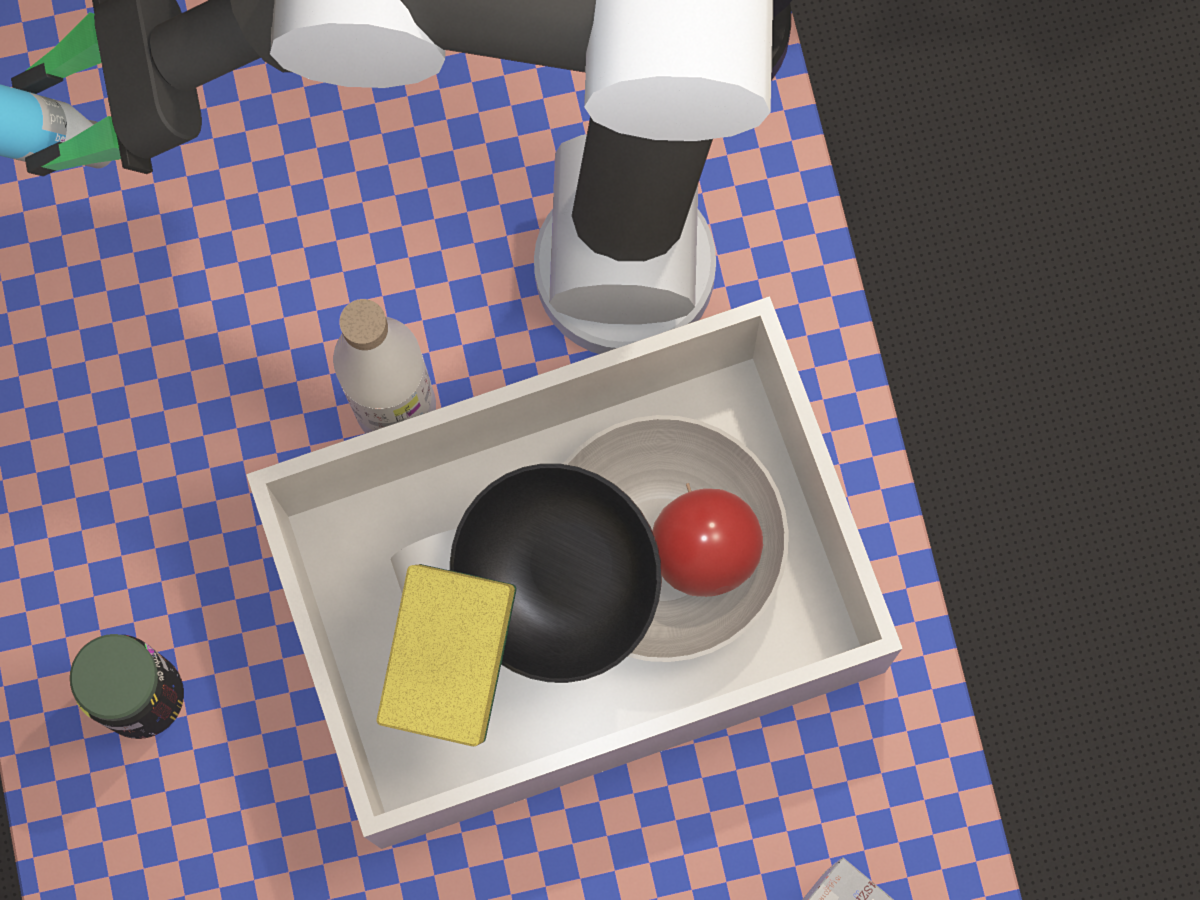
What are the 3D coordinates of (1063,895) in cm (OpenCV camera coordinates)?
(44.3, 42.6, 242.0)

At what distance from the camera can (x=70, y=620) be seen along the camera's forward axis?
1.83 m

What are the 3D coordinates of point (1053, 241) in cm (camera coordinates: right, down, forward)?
(46.0, -21.1, 256.4)

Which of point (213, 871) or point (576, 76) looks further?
point (576, 76)

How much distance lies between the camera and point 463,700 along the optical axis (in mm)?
1690

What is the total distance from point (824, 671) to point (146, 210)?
0.62m

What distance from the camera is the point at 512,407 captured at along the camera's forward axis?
175.8cm

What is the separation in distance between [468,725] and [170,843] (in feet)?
0.85

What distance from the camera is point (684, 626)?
5.920 ft

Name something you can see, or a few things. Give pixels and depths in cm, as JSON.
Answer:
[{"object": "bowl", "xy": [563, 568], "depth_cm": 173.8}, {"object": "jar", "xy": [126, 686], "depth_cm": 170.9}]

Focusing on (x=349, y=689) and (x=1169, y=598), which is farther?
(x=1169, y=598)

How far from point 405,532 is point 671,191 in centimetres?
38.4

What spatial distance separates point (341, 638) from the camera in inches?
71.67

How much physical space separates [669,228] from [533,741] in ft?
1.28

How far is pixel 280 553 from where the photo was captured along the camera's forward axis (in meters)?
1.72

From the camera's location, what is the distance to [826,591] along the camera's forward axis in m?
1.82

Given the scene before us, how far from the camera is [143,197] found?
1.90m

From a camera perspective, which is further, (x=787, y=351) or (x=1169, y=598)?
(x=1169, y=598)
